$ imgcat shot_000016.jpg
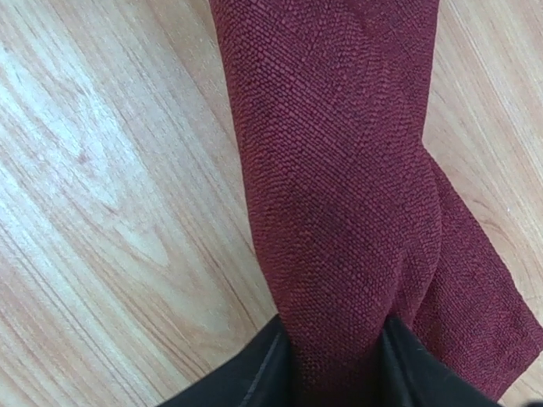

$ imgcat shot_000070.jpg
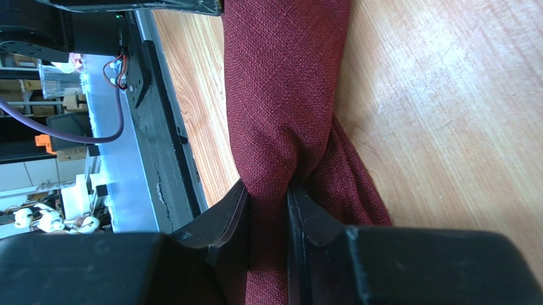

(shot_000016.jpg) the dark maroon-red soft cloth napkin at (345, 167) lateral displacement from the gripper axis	0.3cm right
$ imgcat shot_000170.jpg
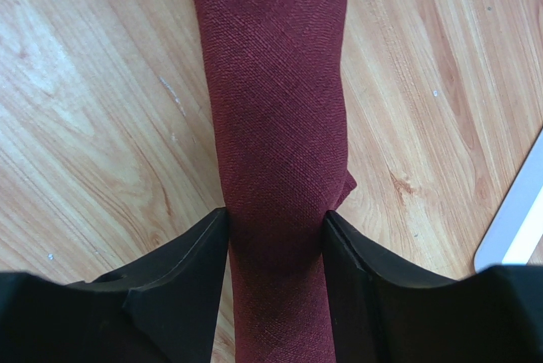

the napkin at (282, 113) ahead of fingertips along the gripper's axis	1.5cm
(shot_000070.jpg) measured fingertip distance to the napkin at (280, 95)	5.5cm
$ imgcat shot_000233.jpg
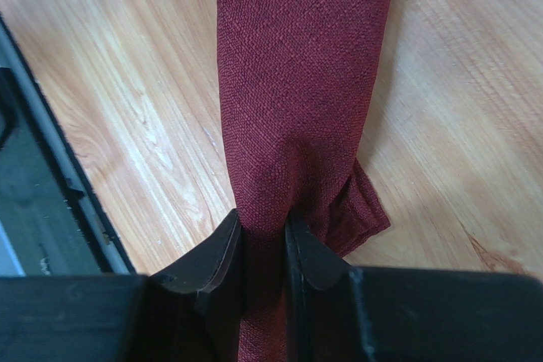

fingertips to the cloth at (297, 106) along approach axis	1.1cm
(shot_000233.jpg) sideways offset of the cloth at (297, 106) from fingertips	1.3cm right
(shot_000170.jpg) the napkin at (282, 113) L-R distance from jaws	0.3cm right
